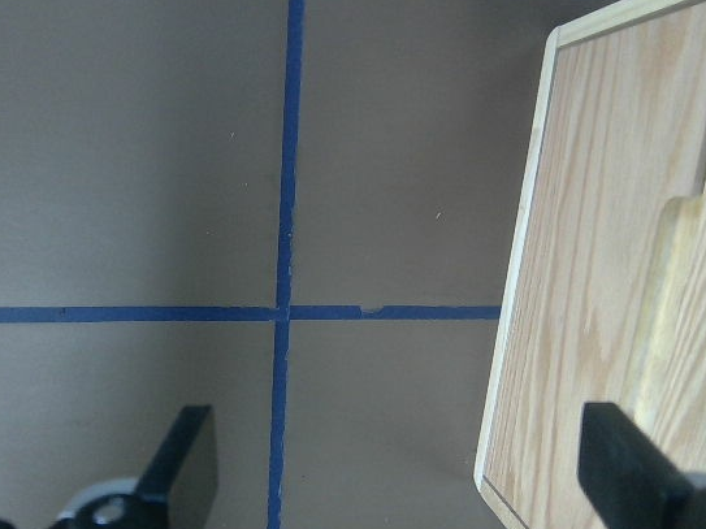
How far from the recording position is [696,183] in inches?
10.82

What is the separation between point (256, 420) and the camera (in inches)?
16.60

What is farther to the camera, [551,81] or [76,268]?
[551,81]

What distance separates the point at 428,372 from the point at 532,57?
0.232 metres

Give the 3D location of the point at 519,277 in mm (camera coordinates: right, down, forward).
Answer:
(116, 9, 424)

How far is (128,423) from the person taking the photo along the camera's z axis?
0.404 m

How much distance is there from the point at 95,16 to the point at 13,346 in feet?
0.684

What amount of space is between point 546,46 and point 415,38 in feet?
0.305

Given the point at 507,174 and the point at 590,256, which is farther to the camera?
the point at 507,174

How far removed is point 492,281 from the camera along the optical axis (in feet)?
1.447

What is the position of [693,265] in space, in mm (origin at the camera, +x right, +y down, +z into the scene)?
(153, 1, 273)

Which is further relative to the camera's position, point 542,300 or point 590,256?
point 542,300

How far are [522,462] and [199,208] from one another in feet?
0.875

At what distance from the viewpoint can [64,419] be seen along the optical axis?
1.294ft

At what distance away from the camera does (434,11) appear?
400mm

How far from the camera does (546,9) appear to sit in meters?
0.415

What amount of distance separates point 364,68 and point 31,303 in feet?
0.847

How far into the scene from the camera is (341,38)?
0.391 m

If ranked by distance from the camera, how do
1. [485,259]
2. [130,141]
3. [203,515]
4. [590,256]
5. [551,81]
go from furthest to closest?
1. [485,259]
2. [551,81]
3. [130,141]
4. [590,256]
5. [203,515]

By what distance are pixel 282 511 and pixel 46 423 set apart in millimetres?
173

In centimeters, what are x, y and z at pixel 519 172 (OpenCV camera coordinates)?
(11.8, -6.5, 43.2)

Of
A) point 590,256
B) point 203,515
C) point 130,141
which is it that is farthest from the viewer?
point 130,141

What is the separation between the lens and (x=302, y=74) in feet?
1.279
